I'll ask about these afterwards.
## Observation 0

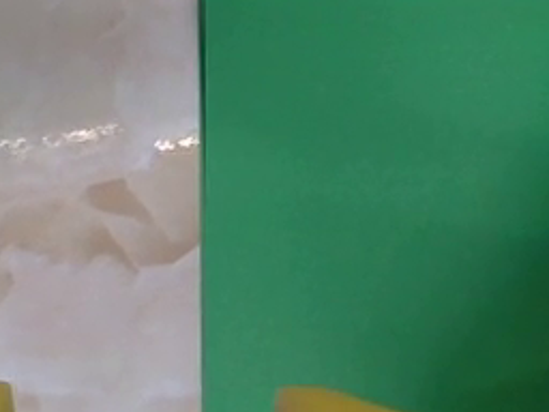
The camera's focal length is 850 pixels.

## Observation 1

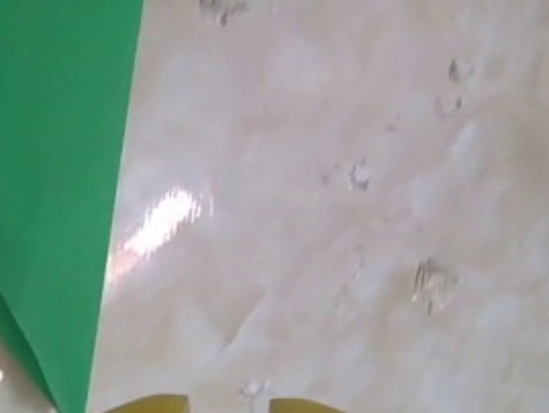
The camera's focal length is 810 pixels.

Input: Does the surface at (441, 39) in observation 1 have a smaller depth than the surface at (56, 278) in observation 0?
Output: No.
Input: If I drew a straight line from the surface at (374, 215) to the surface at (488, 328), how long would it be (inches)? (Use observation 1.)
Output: 2.4 inches.
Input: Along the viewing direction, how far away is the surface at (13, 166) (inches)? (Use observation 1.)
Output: 5.3 inches.
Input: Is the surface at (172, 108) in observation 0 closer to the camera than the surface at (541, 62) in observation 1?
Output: Yes.
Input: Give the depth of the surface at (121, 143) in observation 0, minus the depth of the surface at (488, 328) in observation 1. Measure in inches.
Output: -2.3 inches.
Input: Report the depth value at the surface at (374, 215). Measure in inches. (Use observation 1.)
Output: 7.8 inches.
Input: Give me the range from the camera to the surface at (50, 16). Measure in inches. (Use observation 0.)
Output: 6.7 inches.
